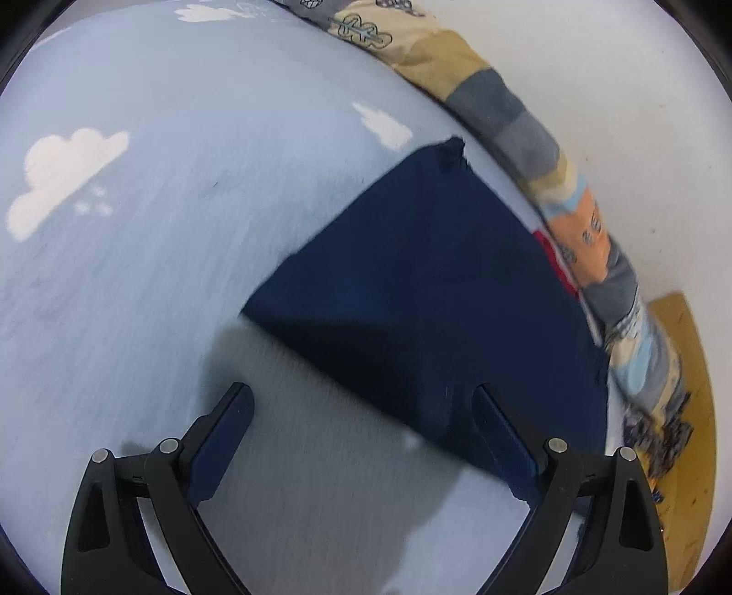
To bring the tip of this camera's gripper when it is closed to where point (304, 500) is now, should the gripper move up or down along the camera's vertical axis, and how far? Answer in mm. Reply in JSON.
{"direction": "down", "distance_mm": 49}

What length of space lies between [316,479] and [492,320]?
0.162m

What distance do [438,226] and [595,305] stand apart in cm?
55.5

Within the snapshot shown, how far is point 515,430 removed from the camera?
0.239 ft

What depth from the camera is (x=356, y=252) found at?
154 mm

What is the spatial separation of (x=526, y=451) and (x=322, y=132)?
0.784ft

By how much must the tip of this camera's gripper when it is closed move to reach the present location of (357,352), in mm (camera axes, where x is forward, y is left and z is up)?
(3, 3, 13)

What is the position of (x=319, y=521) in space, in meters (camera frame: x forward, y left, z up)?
(0.098, 0.020, -0.096)

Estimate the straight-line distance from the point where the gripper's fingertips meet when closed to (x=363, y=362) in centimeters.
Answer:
0.8

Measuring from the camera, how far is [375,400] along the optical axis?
135 mm

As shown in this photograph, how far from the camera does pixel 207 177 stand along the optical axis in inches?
5.04

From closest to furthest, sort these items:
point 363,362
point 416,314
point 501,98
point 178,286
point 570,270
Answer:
point 178,286
point 363,362
point 416,314
point 501,98
point 570,270

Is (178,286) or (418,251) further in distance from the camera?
(418,251)

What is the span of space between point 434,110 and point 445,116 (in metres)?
0.032

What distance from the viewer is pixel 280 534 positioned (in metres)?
0.087

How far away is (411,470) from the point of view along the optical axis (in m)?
0.132

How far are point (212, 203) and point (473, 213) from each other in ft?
0.705

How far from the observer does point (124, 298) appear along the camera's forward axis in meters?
0.088

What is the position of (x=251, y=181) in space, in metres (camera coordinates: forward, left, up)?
(0.143, 0.065, 0.073)

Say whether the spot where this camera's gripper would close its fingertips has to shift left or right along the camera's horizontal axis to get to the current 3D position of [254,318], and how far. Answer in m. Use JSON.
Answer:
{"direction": "left", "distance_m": 0.048}

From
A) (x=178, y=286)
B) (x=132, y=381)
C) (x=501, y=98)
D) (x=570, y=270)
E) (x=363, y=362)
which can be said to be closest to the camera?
(x=132, y=381)

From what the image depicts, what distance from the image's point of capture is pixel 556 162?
0.383 m

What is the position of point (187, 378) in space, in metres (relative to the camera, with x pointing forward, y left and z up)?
(0.094, 0.071, -0.029)

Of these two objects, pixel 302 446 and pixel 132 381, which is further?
pixel 302 446

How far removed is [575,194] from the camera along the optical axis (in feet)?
1.319

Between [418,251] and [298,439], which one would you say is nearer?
[298,439]

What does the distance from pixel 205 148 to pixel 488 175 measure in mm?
402
